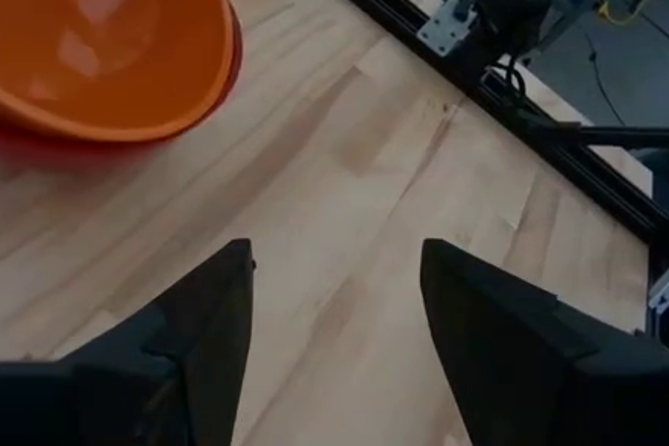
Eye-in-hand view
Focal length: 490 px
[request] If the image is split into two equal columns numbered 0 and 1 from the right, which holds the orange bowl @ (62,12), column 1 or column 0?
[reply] column 1
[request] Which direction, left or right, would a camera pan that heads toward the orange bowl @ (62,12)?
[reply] left
